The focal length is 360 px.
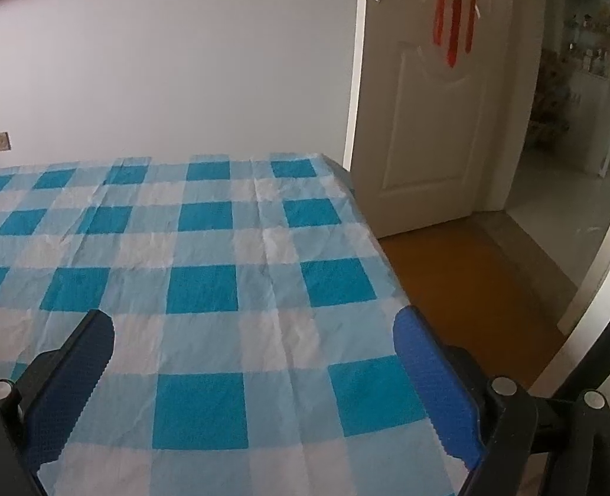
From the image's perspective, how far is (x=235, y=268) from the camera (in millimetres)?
315

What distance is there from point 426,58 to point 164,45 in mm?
974

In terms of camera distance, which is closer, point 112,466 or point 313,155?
point 112,466

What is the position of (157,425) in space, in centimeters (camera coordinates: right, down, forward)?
(-8.5, 11.0, 19.0)

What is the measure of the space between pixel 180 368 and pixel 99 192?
0.932 feet

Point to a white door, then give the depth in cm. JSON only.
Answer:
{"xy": [426, 70], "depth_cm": 107.9}

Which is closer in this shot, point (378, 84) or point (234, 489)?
point (234, 489)

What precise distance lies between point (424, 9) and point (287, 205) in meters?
0.974

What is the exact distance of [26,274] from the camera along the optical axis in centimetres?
26.8

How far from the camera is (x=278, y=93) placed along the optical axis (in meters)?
1.371

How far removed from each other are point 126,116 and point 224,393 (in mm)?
1434

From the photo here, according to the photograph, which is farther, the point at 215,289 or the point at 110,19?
the point at 110,19

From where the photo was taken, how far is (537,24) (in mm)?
1185

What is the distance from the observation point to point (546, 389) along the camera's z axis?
0.482 m

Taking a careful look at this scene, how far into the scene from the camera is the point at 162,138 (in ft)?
4.581

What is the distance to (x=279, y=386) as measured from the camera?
0.226 m

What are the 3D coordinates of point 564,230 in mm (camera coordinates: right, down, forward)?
(1484, -56, 1684)

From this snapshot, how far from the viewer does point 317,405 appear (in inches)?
8.54
